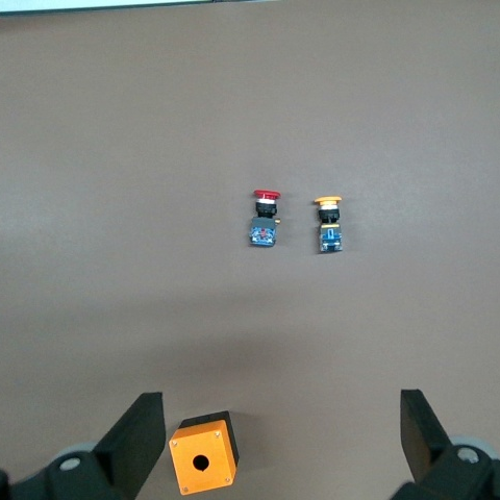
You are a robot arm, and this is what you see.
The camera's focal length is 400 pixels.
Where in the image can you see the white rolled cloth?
no white rolled cloth in this image
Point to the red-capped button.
<264, 219>
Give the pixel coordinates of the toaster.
not in view
